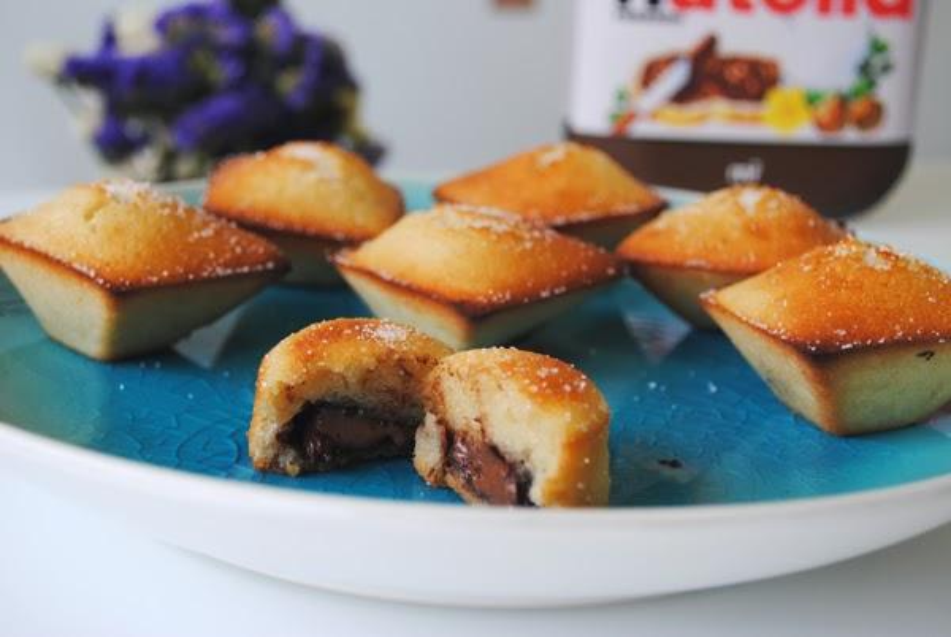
Question: If you measured straight from the chocolate filling located at (344,436) to the golden brown cake located at (474,273) with a ruler, what would you get? Tell me briefly.
Answer: It's about 68 millimeters.

Question: is the chocolate filling located at (344,436) nearer to camera compared to the point at (538,251)
Answer: Yes.

Question: At what distance from the camera does the golden brown cake located at (474,273) appear? Tell me briefly.
Answer: Approximately 442 millimeters.

Question: How far from the camera would you say the point at (674,371) is? Tell me briefly.
Answer: Roughly 452 millimeters from the viewpoint.

